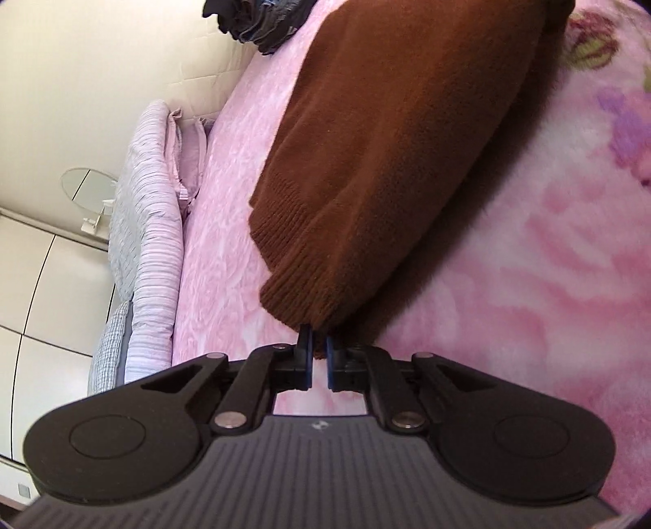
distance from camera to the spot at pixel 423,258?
approx. 147 millimetres
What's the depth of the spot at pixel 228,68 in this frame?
approx. 919 millimetres
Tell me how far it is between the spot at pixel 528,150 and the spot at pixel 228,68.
approx. 1126 millimetres
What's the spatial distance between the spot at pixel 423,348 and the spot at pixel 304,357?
approx. 59 millimetres
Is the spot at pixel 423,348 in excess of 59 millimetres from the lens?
yes
